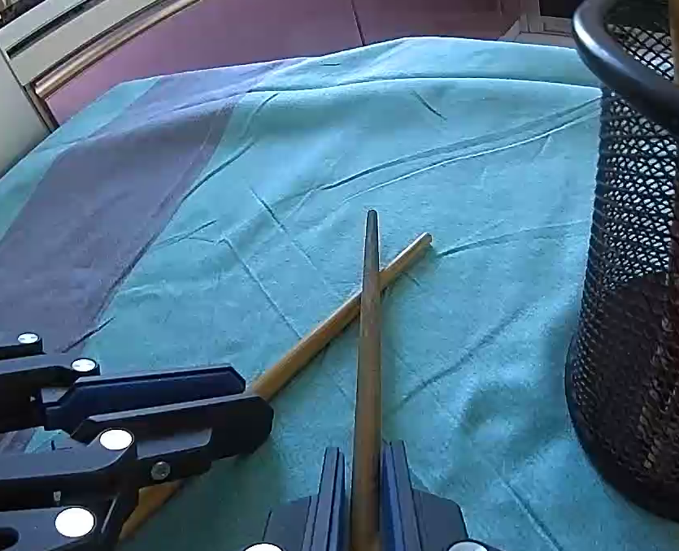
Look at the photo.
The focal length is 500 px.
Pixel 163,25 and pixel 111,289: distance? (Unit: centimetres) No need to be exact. About 60 centimetres
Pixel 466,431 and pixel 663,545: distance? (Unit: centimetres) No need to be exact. About 6 centimetres
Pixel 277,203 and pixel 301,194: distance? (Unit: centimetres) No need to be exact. About 1 centimetre
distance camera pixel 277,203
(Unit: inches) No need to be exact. About 8 inches
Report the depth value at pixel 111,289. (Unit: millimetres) About 199 millimetres
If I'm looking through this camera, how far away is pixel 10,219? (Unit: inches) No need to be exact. About 12 inches
